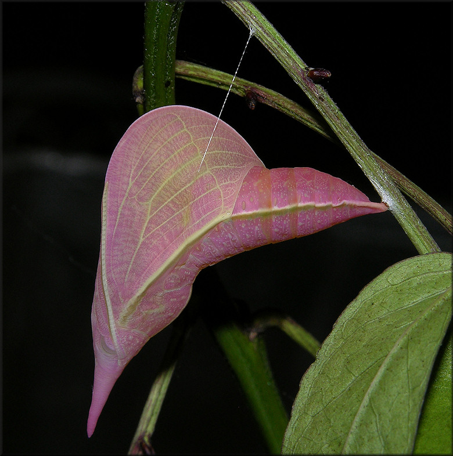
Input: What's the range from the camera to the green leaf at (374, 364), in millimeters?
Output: 52 mm
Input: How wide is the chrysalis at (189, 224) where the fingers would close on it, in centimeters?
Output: 1.4 cm
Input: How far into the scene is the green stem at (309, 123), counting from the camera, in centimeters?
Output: 6.0 cm
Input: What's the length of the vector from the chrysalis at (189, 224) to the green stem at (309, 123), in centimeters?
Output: 1.4 cm
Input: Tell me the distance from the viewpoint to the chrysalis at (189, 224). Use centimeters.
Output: 5.8 cm
